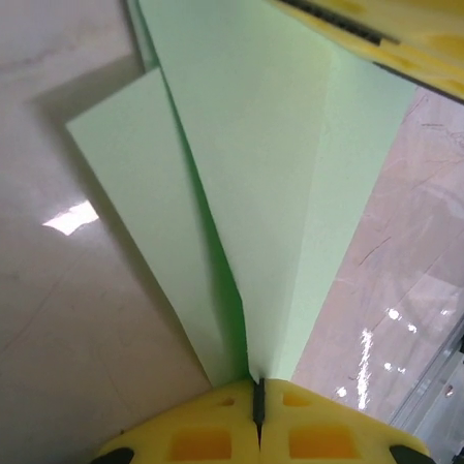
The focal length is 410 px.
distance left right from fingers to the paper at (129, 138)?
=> 1.6 centimeters to the left
